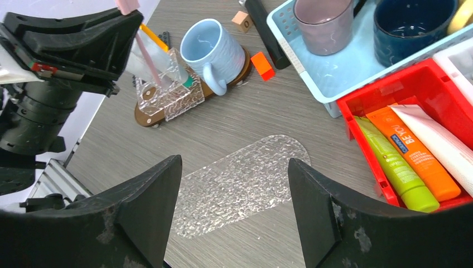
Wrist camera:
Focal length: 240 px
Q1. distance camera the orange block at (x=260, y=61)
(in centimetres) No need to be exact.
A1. approx. 47 centimetres

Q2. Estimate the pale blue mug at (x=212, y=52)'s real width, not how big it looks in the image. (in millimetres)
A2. approx. 126 millimetres

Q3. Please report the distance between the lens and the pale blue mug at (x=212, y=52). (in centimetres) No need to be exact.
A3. approx. 41 centimetres

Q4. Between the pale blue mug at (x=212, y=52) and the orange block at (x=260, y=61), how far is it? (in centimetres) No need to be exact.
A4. approx. 10 centimetres

